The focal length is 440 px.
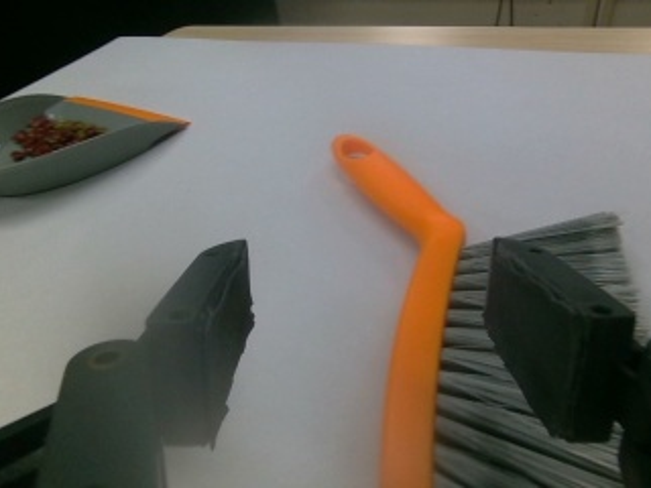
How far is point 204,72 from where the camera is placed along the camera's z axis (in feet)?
1.39

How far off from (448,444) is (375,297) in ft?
0.23

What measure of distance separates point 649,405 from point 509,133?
0.21 m

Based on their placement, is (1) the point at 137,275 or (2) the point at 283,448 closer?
(2) the point at 283,448

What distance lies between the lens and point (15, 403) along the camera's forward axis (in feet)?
0.59

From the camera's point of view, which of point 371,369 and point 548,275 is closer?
point 548,275

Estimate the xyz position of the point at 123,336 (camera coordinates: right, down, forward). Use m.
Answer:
(-0.089, 0.041, 0.194)

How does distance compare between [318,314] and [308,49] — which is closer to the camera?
[318,314]

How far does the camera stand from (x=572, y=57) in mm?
300

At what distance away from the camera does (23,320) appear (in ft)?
0.71

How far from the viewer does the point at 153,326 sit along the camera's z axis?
0.07 meters

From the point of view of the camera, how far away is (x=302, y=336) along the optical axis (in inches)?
6.90

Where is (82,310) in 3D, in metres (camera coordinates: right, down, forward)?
(-0.117, 0.032, 0.212)

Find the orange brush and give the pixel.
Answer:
[413, 336]

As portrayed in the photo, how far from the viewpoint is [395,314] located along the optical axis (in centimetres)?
17.4

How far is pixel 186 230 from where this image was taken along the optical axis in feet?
0.79

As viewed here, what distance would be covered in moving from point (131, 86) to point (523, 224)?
0.40 meters

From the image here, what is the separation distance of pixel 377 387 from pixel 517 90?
222mm
